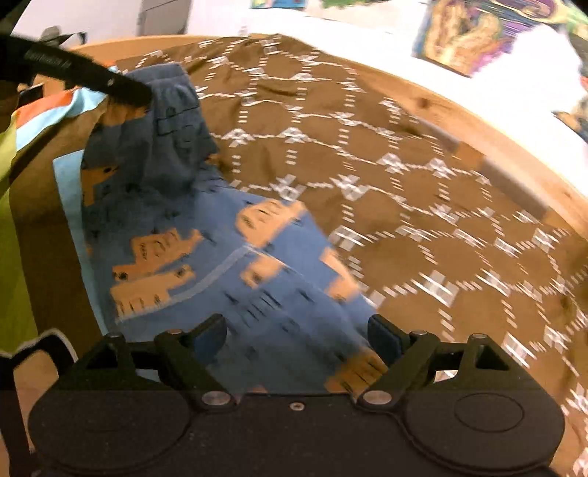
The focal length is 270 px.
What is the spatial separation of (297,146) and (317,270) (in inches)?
6.99

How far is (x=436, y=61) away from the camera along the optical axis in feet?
1.233

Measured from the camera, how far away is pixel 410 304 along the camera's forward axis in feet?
0.688

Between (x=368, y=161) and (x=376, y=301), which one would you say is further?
(x=368, y=161)

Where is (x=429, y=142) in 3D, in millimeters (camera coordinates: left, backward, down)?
(-208, -372, -175)

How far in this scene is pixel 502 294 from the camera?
20.6 centimetres

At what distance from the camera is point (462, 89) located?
0.370 meters

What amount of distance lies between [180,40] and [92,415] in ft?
2.105

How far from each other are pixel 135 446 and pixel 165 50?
0.493m

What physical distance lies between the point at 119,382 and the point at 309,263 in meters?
0.187

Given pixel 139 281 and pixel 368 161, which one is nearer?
pixel 139 281

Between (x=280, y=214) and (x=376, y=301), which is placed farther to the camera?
(x=280, y=214)

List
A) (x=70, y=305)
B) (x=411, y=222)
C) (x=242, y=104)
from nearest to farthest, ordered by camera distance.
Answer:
(x=70, y=305), (x=411, y=222), (x=242, y=104)

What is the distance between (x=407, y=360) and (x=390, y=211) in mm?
258

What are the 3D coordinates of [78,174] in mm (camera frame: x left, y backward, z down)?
(258, -237, -92)

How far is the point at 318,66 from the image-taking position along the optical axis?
388 millimetres

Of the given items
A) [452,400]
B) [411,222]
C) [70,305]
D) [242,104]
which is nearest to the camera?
[452,400]

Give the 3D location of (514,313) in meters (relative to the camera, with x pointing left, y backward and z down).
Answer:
(-0.202, -0.192, 0.057)

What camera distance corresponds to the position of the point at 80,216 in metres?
0.227

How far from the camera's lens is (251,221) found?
253 millimetres

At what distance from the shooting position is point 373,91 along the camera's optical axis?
38.6 cm

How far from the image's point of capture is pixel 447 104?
35.7cm

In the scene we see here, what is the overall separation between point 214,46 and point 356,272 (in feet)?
1.419
